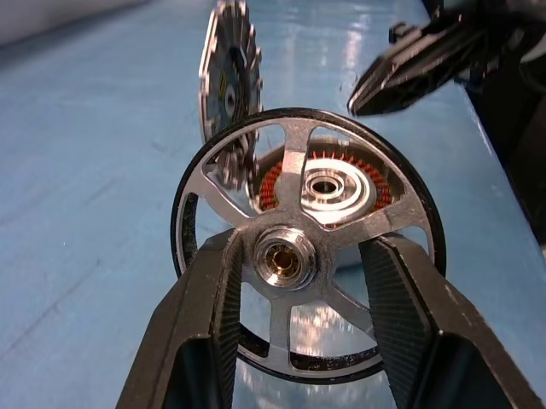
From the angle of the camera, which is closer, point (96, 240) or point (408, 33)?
point (408, 33)

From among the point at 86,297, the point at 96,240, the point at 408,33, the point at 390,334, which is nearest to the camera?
the point at 390,334

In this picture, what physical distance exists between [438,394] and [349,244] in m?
0.04

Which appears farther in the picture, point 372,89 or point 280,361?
point 372,89

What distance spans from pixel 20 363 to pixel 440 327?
225 millimetres

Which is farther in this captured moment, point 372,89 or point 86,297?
point 86,297

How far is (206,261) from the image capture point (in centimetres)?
7.7

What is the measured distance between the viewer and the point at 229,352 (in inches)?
2.72

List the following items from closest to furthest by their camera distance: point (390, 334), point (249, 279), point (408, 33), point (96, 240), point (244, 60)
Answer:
1. point (390, 334)
2. point (249, 279)
3. point (244, 60)
4. point (408, 33)
5. point (96, 240)

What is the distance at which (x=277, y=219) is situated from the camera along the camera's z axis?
3.67 inches

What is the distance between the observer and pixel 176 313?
6.6 centimetres

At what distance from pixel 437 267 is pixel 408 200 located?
0.02 metres

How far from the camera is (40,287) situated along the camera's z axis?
0.22m

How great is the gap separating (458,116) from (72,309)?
16.78 inches

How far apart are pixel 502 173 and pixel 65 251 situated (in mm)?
376

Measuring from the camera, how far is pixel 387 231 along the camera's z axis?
0.09 metres

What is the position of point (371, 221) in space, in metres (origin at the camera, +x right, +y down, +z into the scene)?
(0.026, 0.004, 0.089)

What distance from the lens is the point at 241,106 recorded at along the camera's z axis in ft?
0.53

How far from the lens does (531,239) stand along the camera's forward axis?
0.808 feet

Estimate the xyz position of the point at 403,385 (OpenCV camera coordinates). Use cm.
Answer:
(2.7, 3.7, 7.0)

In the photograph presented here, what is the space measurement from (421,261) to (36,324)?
0.757 feet

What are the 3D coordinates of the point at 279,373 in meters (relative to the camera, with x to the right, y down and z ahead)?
(0.002, 0.054, 0.109)

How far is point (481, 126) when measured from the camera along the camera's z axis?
37.6 cm
